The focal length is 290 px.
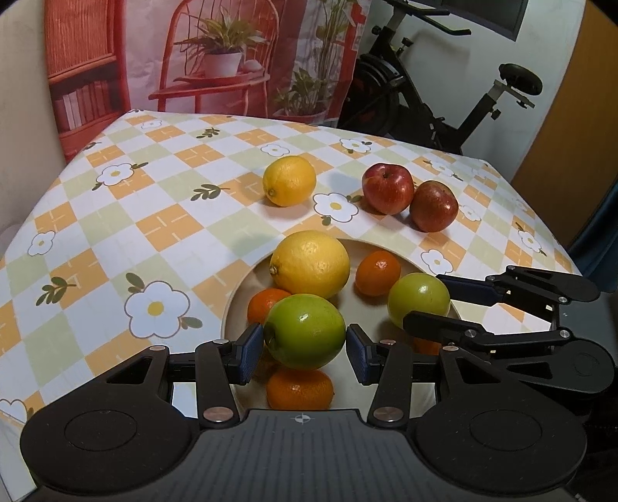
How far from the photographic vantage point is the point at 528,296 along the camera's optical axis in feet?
0.521

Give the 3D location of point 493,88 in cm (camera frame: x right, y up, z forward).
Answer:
(79.1, 71.5, 83.9)

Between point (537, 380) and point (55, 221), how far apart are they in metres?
0.444

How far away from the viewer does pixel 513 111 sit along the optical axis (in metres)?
1.005

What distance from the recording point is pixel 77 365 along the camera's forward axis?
16.1 cm

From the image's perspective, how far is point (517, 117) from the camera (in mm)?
1005

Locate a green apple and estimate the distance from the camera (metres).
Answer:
(304,331), 0.137 metres

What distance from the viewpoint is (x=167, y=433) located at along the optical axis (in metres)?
0.050

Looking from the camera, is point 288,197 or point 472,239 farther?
point 472,239

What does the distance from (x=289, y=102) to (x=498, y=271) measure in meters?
1.036

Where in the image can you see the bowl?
[232,309]

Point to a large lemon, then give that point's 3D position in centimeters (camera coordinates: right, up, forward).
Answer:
[310,265], at (0.5, -0.3, 20.2)

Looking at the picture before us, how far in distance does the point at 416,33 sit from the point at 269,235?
160.8 centimetres

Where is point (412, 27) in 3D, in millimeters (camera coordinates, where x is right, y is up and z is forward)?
(602, 1282, 1106)

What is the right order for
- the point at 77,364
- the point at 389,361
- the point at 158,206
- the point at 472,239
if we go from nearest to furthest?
the point at 389,361, the point at 77,364, the point at 158,206, the point at 472,239

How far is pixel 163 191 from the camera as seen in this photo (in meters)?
0.308

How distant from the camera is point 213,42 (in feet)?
2.113

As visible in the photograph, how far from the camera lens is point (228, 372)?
0.099 metres

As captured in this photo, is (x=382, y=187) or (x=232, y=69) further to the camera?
(x=232, y=69)

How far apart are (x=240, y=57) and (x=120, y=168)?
0.682 m
